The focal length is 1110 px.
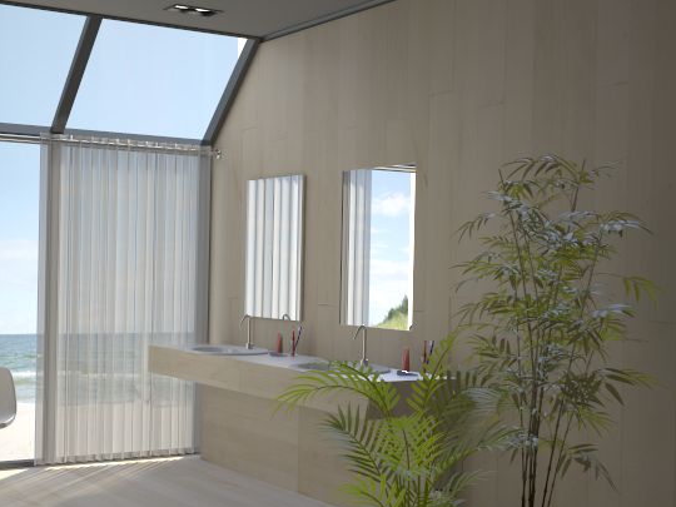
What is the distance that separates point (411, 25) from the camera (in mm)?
5808

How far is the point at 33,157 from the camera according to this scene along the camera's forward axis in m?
16.7

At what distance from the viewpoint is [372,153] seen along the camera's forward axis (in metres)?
6.05

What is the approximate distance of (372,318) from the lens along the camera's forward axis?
603 cm

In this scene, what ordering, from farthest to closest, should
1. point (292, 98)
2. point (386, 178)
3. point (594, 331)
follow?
point (292, 98), point (386, 178), point (594, 331)

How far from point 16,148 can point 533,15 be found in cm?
1297

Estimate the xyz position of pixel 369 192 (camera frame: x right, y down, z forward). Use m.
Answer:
(0.17, -0.33, 6.07)

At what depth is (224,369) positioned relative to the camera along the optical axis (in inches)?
247

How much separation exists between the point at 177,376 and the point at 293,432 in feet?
2.85

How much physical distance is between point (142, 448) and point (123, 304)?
0.97 metres

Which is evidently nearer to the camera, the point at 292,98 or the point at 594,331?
the point at 594,331

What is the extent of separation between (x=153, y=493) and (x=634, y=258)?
306cm

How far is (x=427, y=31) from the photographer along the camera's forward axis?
5697 millimetres

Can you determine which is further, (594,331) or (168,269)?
(168,269)

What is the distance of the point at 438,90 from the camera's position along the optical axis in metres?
5.61

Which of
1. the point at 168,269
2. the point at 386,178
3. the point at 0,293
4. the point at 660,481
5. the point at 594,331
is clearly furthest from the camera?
the point at 0,293

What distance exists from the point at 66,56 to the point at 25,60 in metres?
0.63

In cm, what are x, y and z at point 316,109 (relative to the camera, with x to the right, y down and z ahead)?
(-13, -84, 652)

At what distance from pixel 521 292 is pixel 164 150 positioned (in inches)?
120

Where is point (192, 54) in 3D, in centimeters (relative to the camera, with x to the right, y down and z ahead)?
(-231, -315, 1749)

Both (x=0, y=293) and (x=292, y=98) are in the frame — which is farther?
(x=0, y=293)

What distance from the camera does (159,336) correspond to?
725 cm

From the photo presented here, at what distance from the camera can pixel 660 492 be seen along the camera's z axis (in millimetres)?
4437
